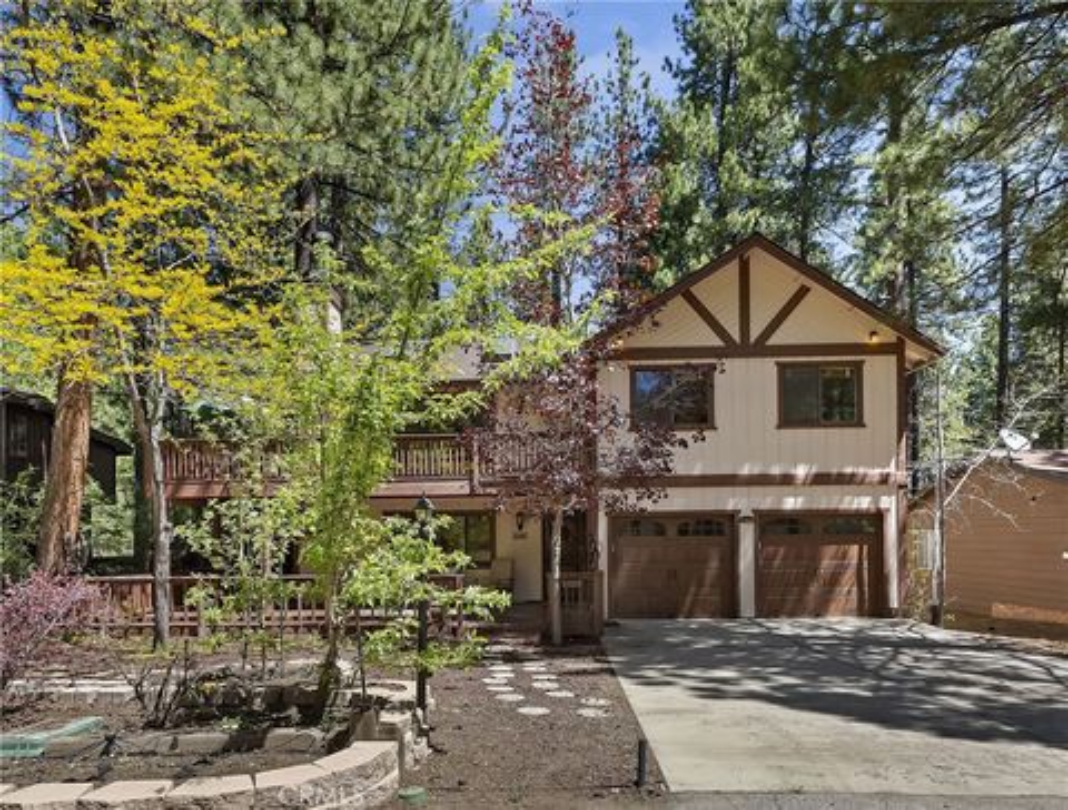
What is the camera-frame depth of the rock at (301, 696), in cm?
766.0
